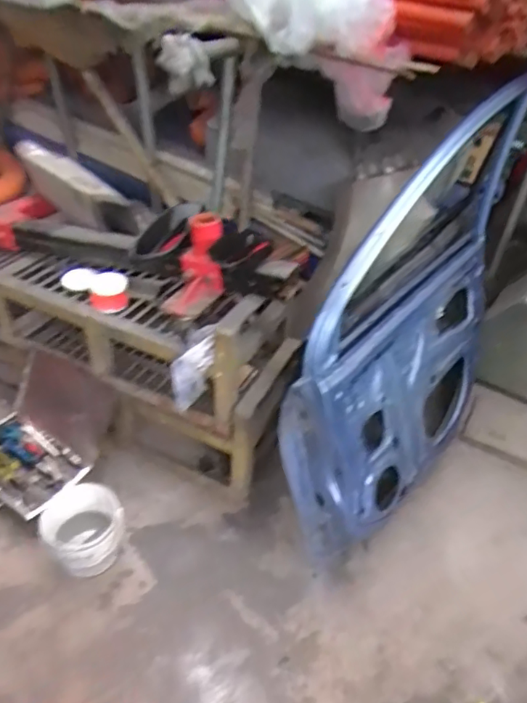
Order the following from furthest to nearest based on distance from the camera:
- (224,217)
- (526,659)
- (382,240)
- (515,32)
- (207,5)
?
(224,217)
(515,32)
(207,5)
(526,659)
(382,240)

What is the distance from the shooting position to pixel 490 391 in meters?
2.130

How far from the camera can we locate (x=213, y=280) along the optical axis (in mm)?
1451

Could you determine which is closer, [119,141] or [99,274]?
[99,274]

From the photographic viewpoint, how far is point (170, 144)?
224.7 cm

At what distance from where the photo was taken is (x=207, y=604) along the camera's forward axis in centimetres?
140.9

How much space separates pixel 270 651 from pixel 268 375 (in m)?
0.720

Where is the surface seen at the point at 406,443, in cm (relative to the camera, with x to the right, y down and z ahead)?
(41.3, 26.7, 154.2)

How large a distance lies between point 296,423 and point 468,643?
733 mm

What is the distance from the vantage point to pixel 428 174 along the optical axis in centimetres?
122.4

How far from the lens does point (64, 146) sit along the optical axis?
7.813 feet

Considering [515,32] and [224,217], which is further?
[224,217]

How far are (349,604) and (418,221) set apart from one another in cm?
117.4

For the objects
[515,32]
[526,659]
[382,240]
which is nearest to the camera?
[382,240]

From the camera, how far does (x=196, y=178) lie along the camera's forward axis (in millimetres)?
2042

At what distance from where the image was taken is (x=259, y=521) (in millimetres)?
1587

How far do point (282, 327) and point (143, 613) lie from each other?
0.892 metres

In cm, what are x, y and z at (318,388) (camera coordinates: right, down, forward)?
(12.5, 8.6, 121.5)

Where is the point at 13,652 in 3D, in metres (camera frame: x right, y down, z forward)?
(-0.628, 0.755, 1.308)

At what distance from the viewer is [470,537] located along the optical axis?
1.587 metres

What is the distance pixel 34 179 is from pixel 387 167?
1.187m

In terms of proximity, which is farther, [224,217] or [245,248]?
[224,217]

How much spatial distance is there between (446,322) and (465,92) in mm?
712
